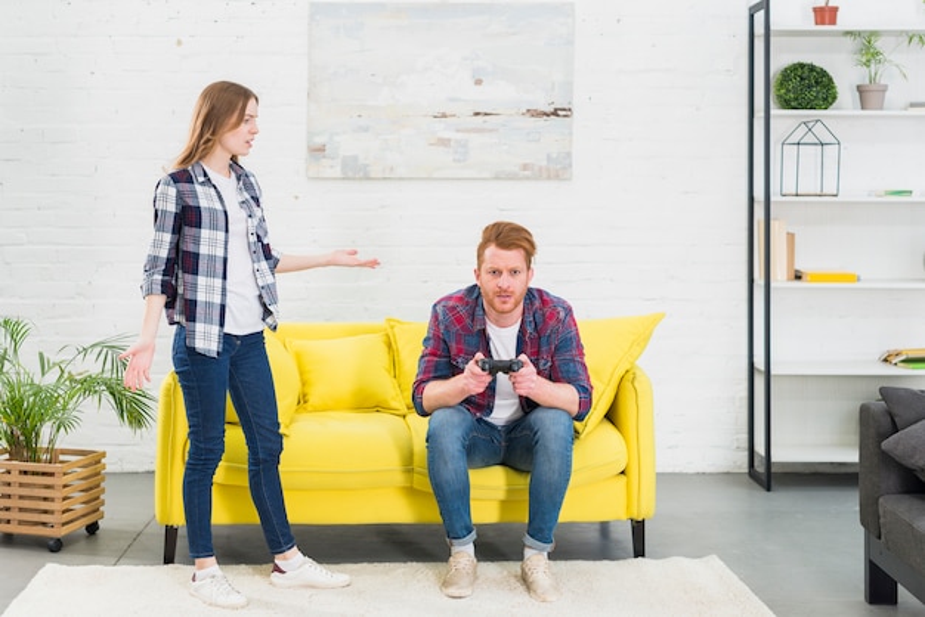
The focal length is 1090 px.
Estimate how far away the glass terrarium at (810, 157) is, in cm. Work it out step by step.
Endpoints: (811, 118), (810, 196)
Physical size ≈ 33.7 cm
Size in the image = √((811 - 810)² + (196 - 118)²) = 78 px
Depth = focal length · physical size / size in the image = 1090 · 33.7 / 78 = 470.9 cm
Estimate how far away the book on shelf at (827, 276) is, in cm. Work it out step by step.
Endpoints: (794, 276), (859, 278)
Physical size ≈ 26.7 cm
Size in the image = √((859 - 794)² + (278 - 276)²) = 65 px
Depth = focal length · physical size / size in the image = 1090 · 26.7 / 65 = 447.7 cm
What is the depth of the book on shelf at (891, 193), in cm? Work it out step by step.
Endpoints: (874, 193), (912, 193)
Physical size ≈ 16.1 cm
Size in the image = 912 - 874 = 38 px
Depth = focal length · physical size / size in the image = 1090 · 16.1 / 38 = 461.8 cm
